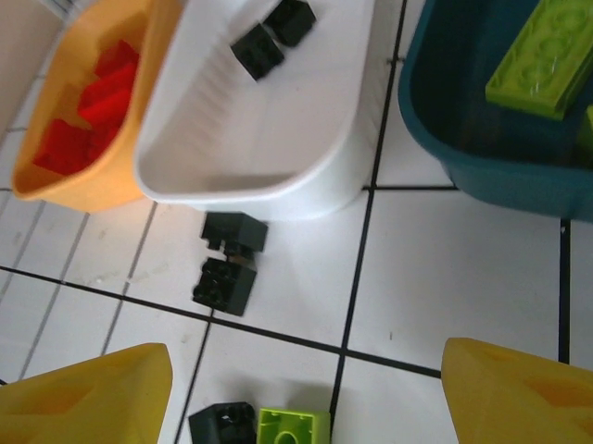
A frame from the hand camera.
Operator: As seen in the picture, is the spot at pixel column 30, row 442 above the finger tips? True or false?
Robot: False.
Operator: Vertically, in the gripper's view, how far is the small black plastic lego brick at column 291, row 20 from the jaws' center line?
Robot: 9cm up.
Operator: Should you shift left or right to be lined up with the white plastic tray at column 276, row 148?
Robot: Left.
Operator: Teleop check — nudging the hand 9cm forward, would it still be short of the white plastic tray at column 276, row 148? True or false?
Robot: True.
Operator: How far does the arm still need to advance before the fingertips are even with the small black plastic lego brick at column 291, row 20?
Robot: 26cm.
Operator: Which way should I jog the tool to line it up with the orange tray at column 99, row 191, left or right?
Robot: Left.
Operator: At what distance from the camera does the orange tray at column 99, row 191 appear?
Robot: 31cm.
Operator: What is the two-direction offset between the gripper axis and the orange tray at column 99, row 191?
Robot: 17cm left, 4cm down.
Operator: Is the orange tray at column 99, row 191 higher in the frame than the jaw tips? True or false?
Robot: True.
